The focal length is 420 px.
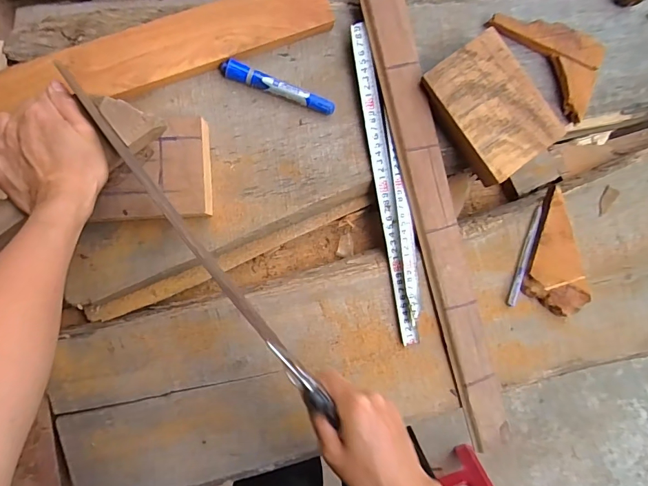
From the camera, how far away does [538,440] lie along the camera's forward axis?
1.219 m

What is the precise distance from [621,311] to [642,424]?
3.240ft

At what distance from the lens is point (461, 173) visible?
557 millimetres

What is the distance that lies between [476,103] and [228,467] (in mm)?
522

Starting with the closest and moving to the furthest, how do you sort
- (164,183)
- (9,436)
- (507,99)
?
(9,436) → (164,183) → (507,99)

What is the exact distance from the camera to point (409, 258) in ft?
1.673

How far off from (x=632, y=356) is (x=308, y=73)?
556mm

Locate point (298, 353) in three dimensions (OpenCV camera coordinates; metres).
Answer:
(-0.031, 0.134, 0.508)

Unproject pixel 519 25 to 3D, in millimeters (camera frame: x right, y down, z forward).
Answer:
(240, -267, 511)

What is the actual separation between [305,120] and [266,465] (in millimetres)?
423

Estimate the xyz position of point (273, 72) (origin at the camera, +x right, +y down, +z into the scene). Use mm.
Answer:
(-61, -205, 496)

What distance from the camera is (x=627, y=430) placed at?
1247 millimetres

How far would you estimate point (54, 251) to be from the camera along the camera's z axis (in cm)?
29.4

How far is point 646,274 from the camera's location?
1.796 feet

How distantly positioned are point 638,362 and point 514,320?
97.0 cm

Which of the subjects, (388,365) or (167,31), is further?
(388,365)

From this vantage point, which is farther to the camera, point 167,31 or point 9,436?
point 167,31

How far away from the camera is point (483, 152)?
1.569 feet

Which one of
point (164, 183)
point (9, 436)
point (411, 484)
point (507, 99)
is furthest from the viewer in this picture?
point (507, 99)

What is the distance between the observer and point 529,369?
0.540 metres

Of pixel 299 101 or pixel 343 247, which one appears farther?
pixel 343 247

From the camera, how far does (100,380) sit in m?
0.480

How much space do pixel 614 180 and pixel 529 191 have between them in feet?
0.339
